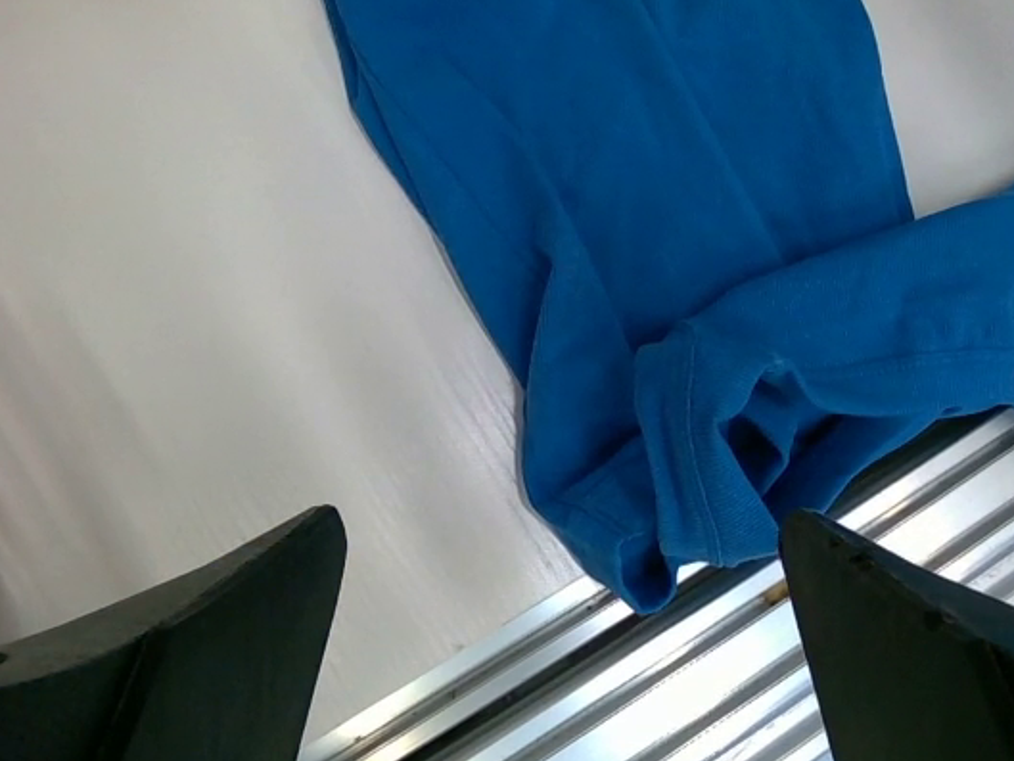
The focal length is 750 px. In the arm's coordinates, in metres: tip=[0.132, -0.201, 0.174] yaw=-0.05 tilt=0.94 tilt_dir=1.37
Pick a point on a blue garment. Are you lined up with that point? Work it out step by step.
Blue garment: at (648, 165)
Going straight down, the gripper lands at: (489, 505)
Error right in the picture ≈ 0.064 m
Error up in the picture ≈ 0.146 m
Picture right, in the arm's axes = (cos(yaw), sin(yaw)) = (cos(-0.05), sin(-0.05)) = (0.999, -0.050)
Picture up, in the arm's axes = (-sin(yaw), cos(yaw)) = (0.050, 0.999)
Move = error right × picture right + error up × picture up = 0.064 × (0.999, -0.050) + 0.146 × (0.050, 0.999) = (0.071, 0.143) m
Target = tip + move = (0.132, -0.201) + (0.071, 0.143) = (0.203, -0.058) m
Length of the move = √(0.071² + 0.143²) = 0.160 m
Lined up (within 0.02 m)? 0.160 ≥ 0.02, so no
